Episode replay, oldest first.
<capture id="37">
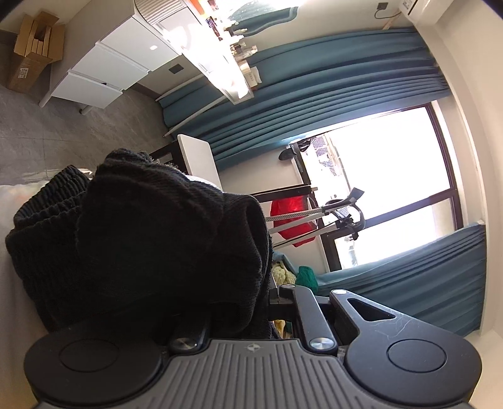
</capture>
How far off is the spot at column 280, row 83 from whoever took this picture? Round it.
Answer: Its depth is about 1.6 meters.
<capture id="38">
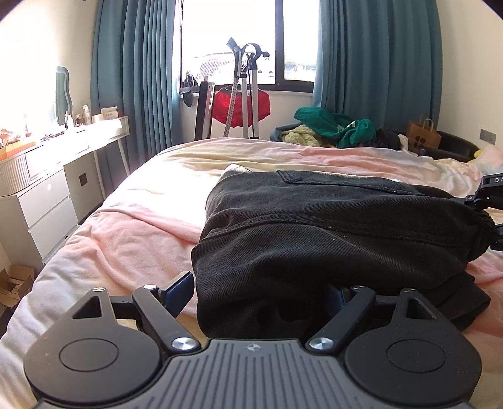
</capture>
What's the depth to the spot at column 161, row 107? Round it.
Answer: 1.6 meters.
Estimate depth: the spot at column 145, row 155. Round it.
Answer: I'd estimate 1.7 meters.
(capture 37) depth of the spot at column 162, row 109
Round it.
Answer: Estimated at 1.7 meters.
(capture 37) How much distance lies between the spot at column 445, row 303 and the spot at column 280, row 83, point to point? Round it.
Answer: Looks like 2.4 meters.
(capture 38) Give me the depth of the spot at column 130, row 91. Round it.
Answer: Looks like 1.5 meters.
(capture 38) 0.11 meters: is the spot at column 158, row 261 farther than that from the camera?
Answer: Yes.
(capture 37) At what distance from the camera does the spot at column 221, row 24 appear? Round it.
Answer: Its depth is about 1.0 meters.
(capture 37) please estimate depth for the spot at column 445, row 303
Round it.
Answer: 1.5 meters from the camera.
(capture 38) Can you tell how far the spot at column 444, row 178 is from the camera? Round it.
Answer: Around 0.6 meters.
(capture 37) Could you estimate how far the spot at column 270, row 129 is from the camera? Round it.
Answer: Roughly 1.6 meters.
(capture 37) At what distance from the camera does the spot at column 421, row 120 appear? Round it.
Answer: 1.6 meters or so.
